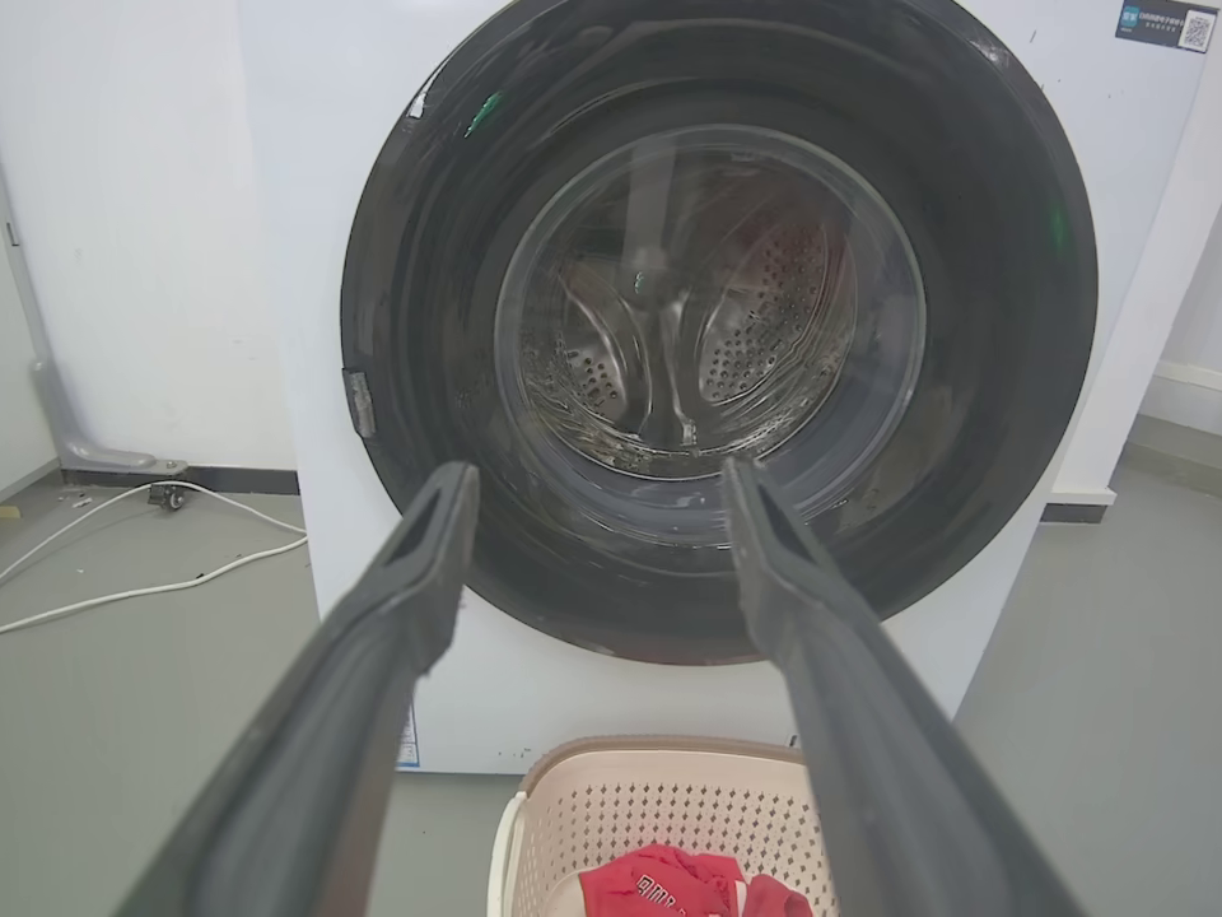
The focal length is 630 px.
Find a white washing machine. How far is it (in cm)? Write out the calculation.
Pixel: (722, 227)
Endpoints: (288, 386), (1082, 386)
Size in the image = 1082 - 288 = 794 px
True size ≈ 55.1 cm
Distance = focal length × true size / size in the image = 630 × 55.1 / 794 = 43.7 cm
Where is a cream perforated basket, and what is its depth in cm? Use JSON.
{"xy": [620, 794], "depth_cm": 56.4}
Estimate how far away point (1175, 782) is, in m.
0.705
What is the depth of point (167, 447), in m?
1.137
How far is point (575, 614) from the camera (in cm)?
51.0
